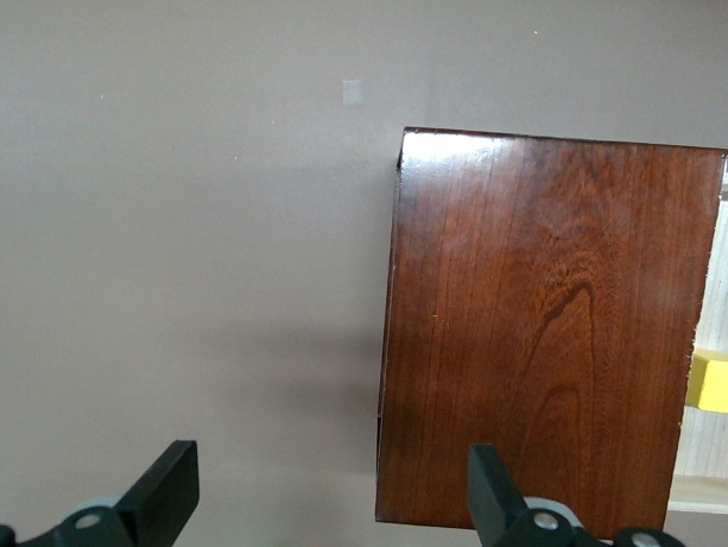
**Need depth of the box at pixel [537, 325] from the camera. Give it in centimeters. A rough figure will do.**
Maybe 38 cm.

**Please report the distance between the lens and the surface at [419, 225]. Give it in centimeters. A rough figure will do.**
Roughly 37 cm from the viewpoint.

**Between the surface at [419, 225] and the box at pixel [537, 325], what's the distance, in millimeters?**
My estimate is 128 mm.

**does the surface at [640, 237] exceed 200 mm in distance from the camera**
Yes

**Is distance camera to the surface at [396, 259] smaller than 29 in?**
Yes

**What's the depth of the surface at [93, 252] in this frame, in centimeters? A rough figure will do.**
I'd estimate 60 cm.

